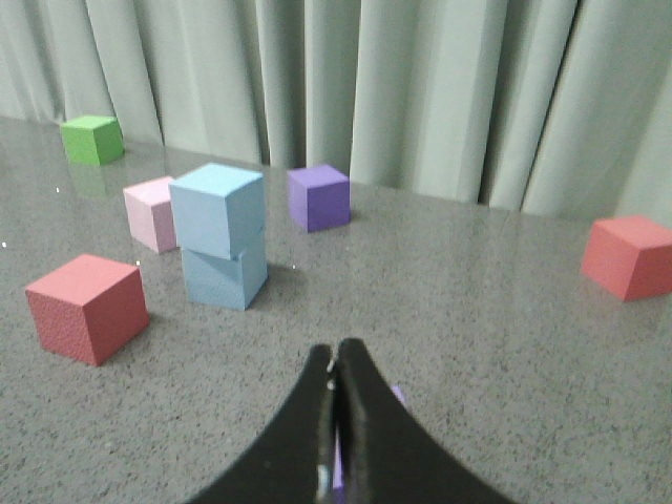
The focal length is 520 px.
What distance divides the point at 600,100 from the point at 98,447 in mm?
630

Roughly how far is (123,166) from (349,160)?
35.9cm

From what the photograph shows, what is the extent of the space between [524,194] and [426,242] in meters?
0.184

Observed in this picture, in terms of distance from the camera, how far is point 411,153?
2.520ft

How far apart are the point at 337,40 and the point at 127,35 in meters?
0.358

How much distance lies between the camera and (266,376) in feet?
1.355

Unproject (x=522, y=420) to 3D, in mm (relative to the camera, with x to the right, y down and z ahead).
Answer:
(137, 131, 377)

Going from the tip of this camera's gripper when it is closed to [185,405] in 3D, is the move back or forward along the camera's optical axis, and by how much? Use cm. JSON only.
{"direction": "forward", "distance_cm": 26.8}

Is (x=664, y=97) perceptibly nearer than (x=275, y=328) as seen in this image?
No

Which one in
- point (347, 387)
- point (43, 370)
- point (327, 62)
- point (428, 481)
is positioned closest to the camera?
point (428, 481)

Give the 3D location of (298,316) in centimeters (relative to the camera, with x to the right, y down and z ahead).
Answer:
(-3.2, 7.2, 48.4)

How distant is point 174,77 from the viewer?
867mm

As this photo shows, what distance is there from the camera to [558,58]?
0.618 meters

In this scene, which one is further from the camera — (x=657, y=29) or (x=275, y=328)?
(x=657, y=29)

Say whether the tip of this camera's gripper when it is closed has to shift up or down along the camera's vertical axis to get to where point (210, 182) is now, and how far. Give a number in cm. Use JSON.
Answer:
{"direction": "up", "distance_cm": 8.3}

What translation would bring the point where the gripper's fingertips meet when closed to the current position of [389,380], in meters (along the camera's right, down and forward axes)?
(0.042, 0.079, 0.294)

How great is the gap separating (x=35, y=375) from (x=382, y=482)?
430mm

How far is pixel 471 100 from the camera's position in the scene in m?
0.671

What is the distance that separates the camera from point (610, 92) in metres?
0.622

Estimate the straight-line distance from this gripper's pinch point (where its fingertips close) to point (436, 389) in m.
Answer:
0.309

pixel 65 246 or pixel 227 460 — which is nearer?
pixel 227 460

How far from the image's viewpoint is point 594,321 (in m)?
0.485

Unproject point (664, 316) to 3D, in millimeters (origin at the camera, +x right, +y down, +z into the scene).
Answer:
(314, 72, 494)

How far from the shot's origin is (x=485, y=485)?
0.208ft

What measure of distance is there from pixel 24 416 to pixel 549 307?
45.5cm

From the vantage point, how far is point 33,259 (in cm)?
56.9

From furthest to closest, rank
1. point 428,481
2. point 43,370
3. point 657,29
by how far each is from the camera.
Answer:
point 657,29, point 43,370, point 428,481
